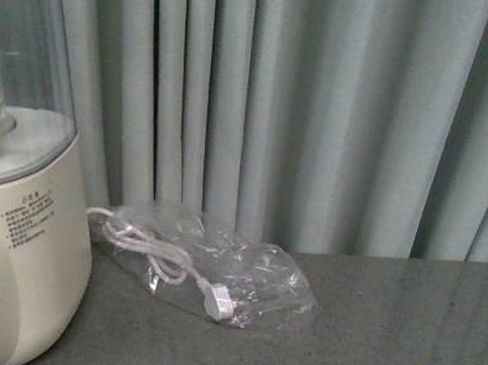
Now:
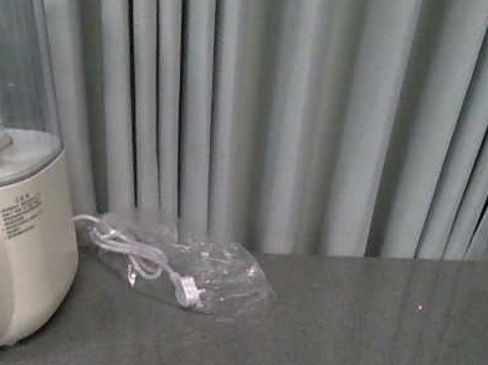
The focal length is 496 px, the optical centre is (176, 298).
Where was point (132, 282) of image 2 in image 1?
[153, 288]
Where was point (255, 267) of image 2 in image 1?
[296, 274]
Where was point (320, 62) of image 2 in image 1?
[379, 33]
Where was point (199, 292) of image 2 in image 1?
[234, 304]
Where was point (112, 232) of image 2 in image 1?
[128, 228]
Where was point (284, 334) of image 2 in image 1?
[334, 355]
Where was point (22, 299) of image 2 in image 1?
[30, 319]
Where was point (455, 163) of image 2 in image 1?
out of view
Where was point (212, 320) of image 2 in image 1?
[249, 337]
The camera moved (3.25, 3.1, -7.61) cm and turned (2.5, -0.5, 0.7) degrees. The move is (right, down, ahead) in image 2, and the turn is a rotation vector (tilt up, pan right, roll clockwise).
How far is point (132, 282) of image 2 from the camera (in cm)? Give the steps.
Match in image 1: (153, 288)
Lens distortion: small
With the camera's turn undone = (153, 288) rotated by (-2.5, 0.5, -0.7) degrees = (157, 310)
Shift in y = 310 − 282 = 28 px
Pixels from centre = 310 − 298 = 12 px
Depth = (focal length × move down − pixels from centre × move ahead) ÷ shift = (496 × 3.1 − 12 × (-7.61)) ÷ 28 = (1537.6 − (-91.32)) ÷ 28 = 1628.92 ÷ 28 = 58.2 cm
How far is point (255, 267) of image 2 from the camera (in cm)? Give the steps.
Match in image 1: (296, 274)
Lens distortion: small
With the camera's turn undone = (296, 274) rotated by (-2.5, 0.5, -0.7) degrees = (300, 294)
Shift in x = 300 − 255 = 45 px
Pixels from centre = 300 − 176 = 124 px
Depth = (focal length × move right − pixels from centre × move ahead) ÷ shift = (496 × 3.25 − 124 × (-7.61)) ÷ 45 = (1612 − (-943.64)) ÷ 45 = 2555.64 ÷ 45 = 56.8 cm
